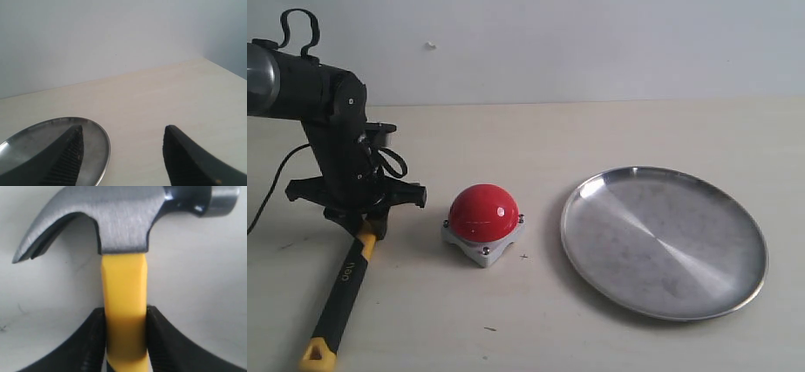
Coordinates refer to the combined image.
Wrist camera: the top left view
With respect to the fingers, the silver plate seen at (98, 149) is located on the left.
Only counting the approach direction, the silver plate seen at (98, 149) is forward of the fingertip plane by 22 cm.
